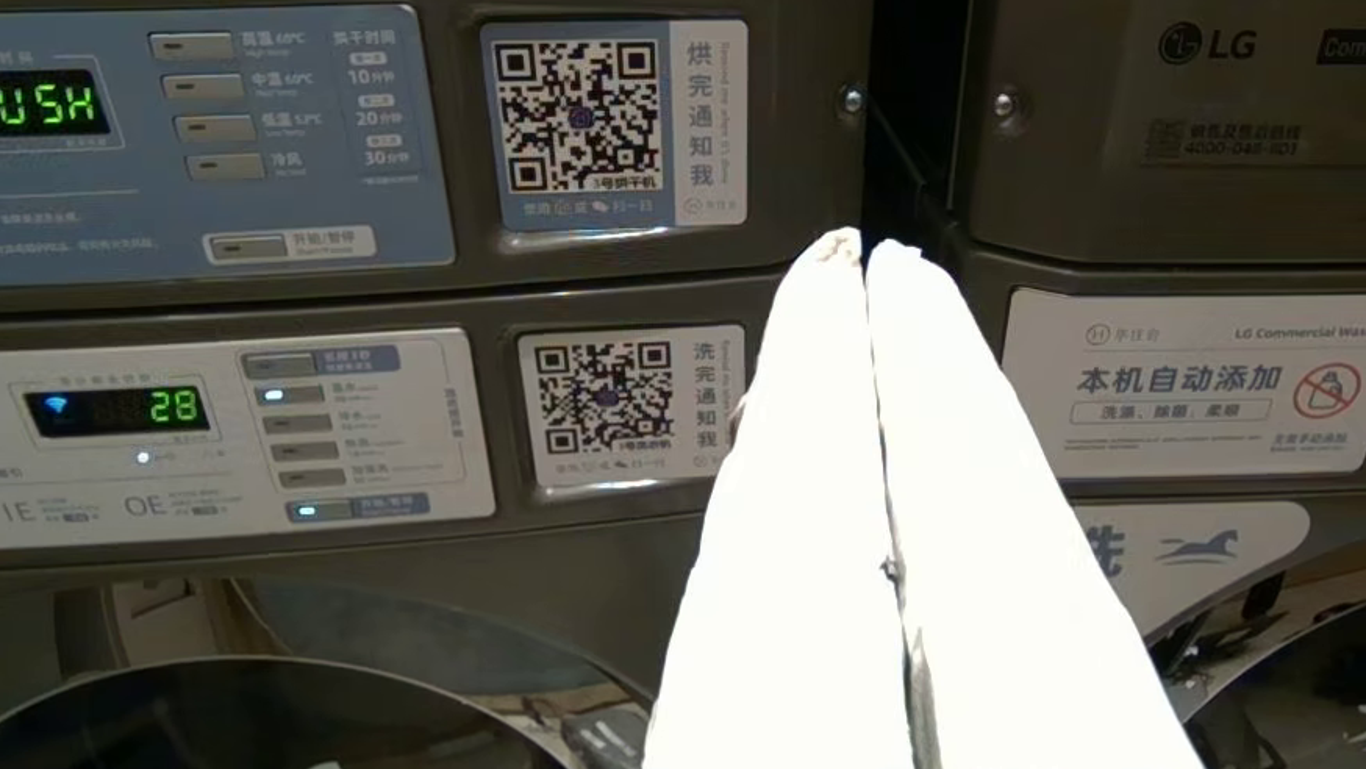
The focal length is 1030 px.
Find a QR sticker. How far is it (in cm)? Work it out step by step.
Pixel: (577, 85)
Edge pixels: (499, 117), (663, 114)
Size in the image = √((663 - 499)² + (117 - 114)²) = 164 px
Physical size ≈ 6.4 cm
Depth = focal length × physical size / size in the image = 1030 × 6.4 / 164 = 40.2 cm
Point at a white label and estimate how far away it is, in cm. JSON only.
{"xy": [1176, 386], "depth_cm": 49.1}
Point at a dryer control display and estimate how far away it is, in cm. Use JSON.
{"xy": [321, 429], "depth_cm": 45.4}
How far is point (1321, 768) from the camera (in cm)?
67.9
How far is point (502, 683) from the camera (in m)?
0.568
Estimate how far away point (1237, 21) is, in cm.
39.9
